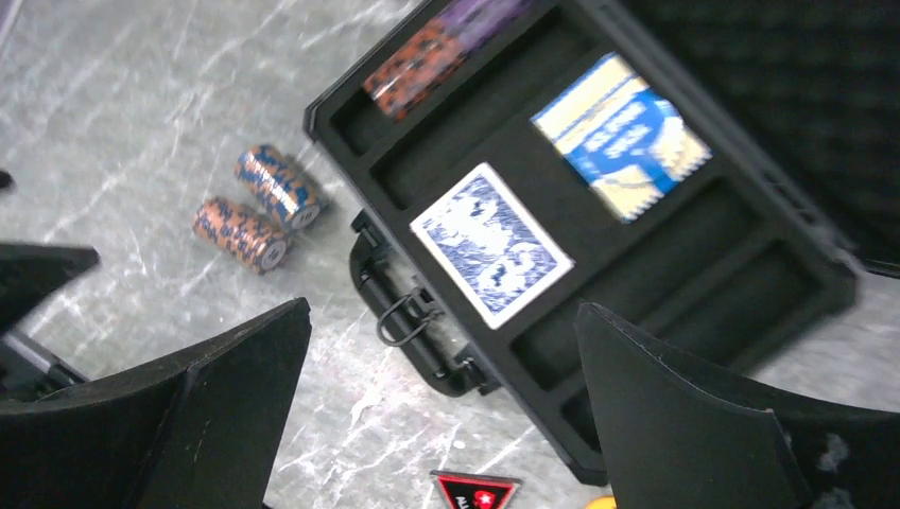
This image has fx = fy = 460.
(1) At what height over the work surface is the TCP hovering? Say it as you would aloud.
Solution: Twenty-one centimetres
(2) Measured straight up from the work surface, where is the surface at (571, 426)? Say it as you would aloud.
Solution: Five centimetres
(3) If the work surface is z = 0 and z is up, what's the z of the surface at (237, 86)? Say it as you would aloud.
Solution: Zero centimetres
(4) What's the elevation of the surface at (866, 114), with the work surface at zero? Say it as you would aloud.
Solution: Eight centimetres
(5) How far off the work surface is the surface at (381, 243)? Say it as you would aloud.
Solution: Five centimetres
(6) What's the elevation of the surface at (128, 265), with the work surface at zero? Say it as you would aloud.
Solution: Zero centimetres
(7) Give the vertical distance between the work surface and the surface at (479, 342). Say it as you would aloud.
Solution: Five centimetres
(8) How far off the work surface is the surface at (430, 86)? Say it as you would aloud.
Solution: Six centimetres
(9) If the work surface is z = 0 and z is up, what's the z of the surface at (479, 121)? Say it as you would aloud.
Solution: Three centimetres
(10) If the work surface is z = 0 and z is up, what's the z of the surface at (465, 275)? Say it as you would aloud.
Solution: Six centimetres
